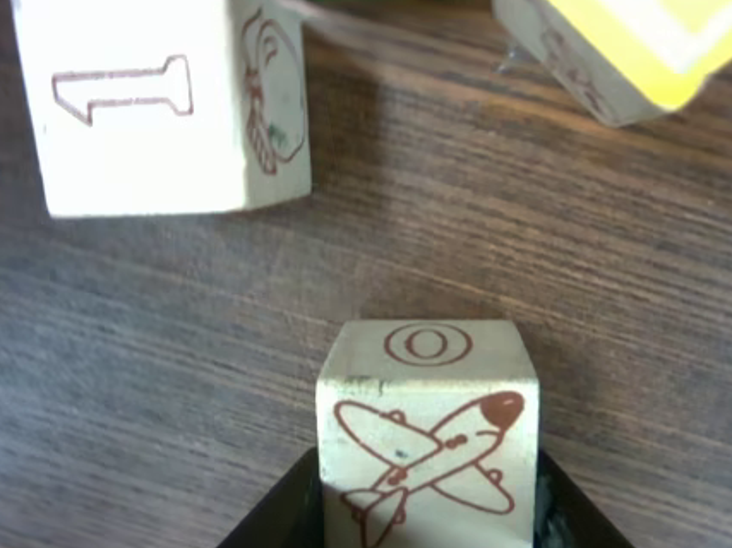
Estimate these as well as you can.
Say the depth of the airplane cube near (426, 435). [cm]
Answer: 7.8
How far do you reckon the surface at (208, 101) is from the airplane cube near (426, 435), in cm?
Answer: 5.3
depth of the white cube near (144, 108)
[cm]
Answer: 7.4
Tell me how far into the scene the surface at (504, 134) sits, measured from the camera. [cm]
Answer: 9.4
distance camera the surface at (335, 387)
[cm]
Answer: 7.9
depth of the surface at (319, 331)
[cm]
Answer: 10.8
Need to know if the surface at (237, 175) is further from the camera than the surface at (564, 369).
Answer: No
